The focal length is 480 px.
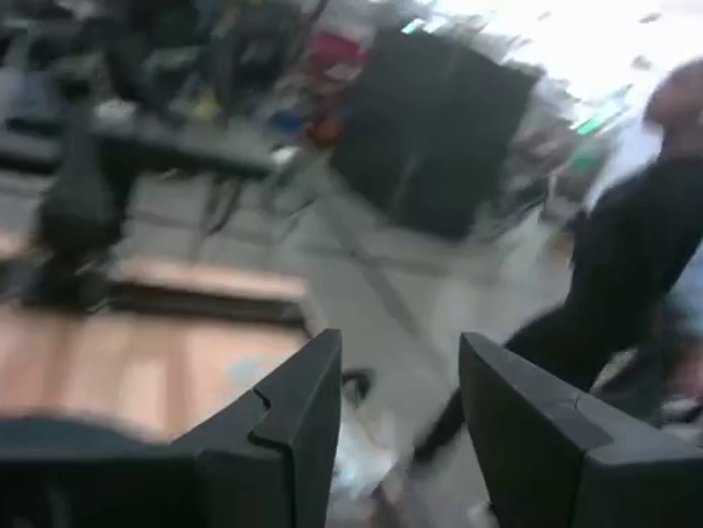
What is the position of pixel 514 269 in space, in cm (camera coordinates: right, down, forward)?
(176.3, 5.7, 512.3)

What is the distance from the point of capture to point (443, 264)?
4.431 metres

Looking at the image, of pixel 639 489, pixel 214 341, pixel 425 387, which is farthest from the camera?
pixel 425 387

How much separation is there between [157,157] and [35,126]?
25.2 cm

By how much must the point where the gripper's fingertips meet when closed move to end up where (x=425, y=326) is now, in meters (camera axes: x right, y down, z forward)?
(0.493, 0.406, 3.140)

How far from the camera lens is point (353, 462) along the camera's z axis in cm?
53.2

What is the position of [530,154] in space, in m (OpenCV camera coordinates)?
(1.729, -1.049, 4.572)

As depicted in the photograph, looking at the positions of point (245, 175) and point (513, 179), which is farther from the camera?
point (513, 179)

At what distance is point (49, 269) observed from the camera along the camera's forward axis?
0.653 m

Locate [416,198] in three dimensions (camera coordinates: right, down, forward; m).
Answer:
(0.590, -0.587, 4.318)

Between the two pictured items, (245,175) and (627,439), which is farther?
(245,175)

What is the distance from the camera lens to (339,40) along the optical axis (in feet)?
14.273

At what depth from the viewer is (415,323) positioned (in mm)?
3234

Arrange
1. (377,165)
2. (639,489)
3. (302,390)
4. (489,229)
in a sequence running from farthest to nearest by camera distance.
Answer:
(489,229) > (377,165) > (302,390) > (639,489)

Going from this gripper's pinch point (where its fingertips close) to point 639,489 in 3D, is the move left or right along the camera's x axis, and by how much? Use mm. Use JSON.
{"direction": "right", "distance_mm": 18}

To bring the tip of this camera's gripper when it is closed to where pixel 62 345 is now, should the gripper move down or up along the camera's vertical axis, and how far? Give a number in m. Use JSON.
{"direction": "down", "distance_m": 0.085}

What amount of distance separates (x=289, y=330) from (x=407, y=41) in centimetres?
382.0

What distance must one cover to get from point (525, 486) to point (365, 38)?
4.639 meters

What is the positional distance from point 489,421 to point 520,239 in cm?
546.6

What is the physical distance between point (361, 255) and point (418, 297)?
60.5 cm

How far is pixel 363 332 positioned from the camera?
113.46 inches

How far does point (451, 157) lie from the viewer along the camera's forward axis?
13.620 ft

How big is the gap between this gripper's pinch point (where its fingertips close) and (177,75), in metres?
0.345

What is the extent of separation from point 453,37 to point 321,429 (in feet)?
14.105

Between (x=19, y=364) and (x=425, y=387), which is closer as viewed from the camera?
(x=19, y=364)

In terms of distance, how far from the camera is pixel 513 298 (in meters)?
4.335

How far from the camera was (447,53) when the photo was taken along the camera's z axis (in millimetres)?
3886
